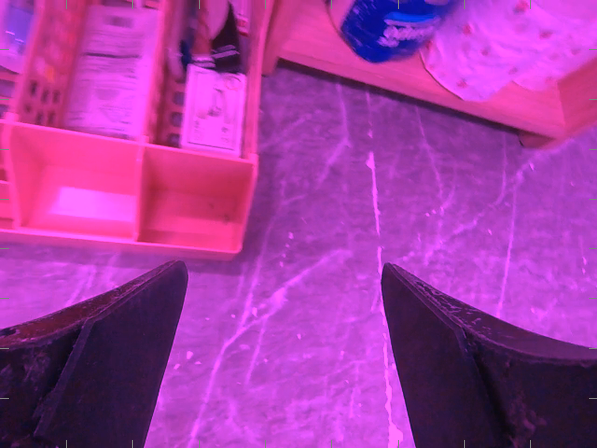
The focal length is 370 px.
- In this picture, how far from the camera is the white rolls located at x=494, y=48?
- 33.4 centimetres.
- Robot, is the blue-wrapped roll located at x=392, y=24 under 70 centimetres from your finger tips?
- Yes.
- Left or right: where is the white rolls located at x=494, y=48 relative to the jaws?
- Right.
